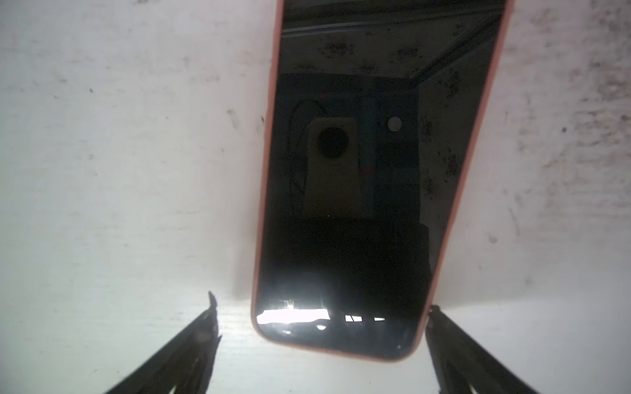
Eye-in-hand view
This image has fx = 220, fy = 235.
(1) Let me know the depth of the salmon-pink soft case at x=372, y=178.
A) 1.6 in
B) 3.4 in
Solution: B)
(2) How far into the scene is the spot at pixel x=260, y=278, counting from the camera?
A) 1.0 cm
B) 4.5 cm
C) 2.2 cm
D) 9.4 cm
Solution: D)
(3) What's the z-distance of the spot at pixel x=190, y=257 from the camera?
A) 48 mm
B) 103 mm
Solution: B)
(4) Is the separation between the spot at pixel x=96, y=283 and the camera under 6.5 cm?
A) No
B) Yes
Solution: A)
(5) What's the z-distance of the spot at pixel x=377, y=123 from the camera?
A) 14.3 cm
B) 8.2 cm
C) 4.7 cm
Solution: B)
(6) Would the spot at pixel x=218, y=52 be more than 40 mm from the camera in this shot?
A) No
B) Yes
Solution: B)
